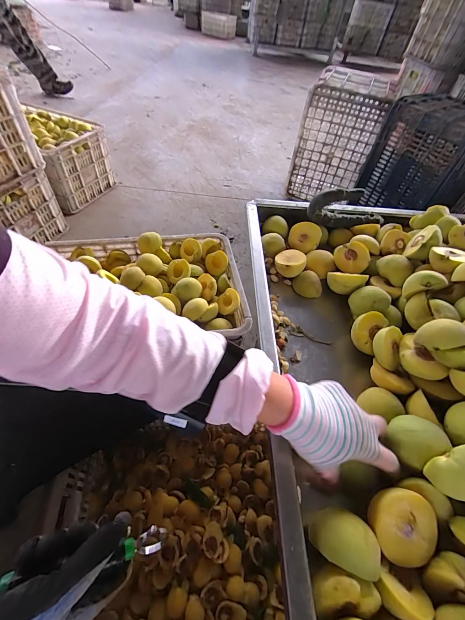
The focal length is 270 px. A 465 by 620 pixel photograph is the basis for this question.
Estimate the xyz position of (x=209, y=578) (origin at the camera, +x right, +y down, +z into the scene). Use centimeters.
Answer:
(-3.4, 40.5, 41.1)

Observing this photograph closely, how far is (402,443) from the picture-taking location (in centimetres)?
31.0

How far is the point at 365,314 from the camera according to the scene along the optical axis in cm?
43.2

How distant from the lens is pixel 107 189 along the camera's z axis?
1373mm

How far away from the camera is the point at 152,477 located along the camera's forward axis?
0.514 m

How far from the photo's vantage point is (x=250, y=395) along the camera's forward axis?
24.7 centimetres

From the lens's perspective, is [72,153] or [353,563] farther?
[72,153]

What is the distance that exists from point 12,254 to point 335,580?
1.178ft

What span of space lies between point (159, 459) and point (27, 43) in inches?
109.28

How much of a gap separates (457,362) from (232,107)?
272.3 centimetres

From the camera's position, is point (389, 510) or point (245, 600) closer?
point (389, 510)

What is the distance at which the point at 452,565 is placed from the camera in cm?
25.3

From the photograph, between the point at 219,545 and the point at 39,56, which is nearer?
the point at 219,545

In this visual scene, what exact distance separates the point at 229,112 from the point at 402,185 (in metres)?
1.821

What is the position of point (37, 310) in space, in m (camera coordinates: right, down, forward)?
(-0.135, 0.000, 0.189)

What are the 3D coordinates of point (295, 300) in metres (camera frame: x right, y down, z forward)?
(0.118, -0.017, 0.510)

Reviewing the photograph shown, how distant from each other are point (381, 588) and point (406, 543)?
0.047m

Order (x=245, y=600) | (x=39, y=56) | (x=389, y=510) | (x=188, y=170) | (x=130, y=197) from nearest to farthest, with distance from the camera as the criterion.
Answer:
(x=389, y=510)
(x=245, y=600)
(x=130, y=197)
(x=188, y=170)
(x=39, y=56)

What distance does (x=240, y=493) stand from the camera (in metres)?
0.510

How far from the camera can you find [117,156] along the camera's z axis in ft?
5.138

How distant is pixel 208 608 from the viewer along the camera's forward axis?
39.6cm

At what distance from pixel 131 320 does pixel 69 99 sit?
2.760m

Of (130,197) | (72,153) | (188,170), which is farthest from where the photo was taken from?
(188,170)
